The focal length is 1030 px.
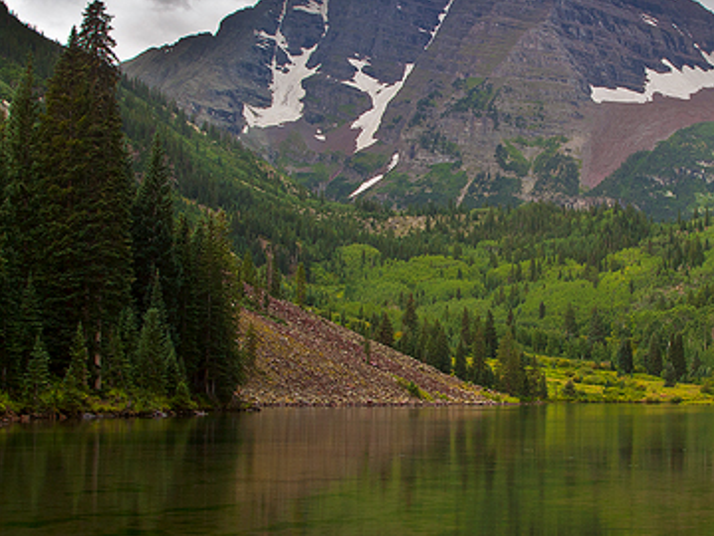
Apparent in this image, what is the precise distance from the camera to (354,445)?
2747 inches

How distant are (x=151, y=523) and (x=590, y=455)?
38.5 m

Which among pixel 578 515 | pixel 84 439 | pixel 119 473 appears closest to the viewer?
pixel 578 515

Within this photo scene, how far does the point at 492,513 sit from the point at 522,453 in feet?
100

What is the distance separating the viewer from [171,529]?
31.0 meters

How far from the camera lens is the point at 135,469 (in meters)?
48.1

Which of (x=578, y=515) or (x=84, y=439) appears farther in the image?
(x=84, y=439)

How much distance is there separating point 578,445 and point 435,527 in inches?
1807

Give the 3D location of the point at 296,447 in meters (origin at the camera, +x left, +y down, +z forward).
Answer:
(3.57, 11.12, 66.02)

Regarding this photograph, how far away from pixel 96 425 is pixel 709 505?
56216 millimetres

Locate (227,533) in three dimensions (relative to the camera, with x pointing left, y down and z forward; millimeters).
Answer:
(3565, 7456, 30403)

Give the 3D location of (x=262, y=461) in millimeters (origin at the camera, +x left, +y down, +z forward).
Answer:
(4675, 9899, 54851)

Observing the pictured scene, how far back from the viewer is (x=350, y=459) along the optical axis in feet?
190

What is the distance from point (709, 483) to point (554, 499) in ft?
33.5

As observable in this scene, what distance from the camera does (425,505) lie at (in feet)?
123

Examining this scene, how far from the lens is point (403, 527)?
31.8 m

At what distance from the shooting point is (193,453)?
58.0m

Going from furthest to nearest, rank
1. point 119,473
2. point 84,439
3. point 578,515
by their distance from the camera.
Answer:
1. point 84,439
2. point 119,473
3. point 578,515

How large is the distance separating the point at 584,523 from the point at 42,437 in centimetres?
4331

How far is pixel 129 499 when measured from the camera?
123ft

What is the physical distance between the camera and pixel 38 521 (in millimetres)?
32139

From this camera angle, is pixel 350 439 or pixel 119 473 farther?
pixel 350 439
